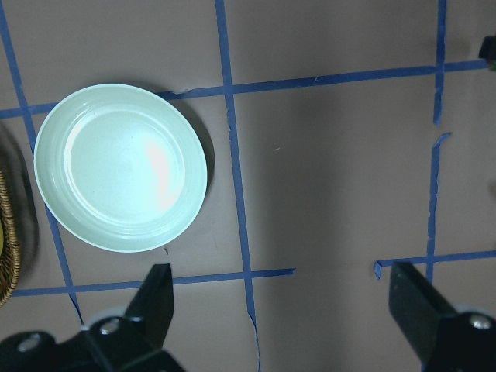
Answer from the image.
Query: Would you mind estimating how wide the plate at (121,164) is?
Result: 0.194 metres
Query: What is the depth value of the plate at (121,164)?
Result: 0.429 metres
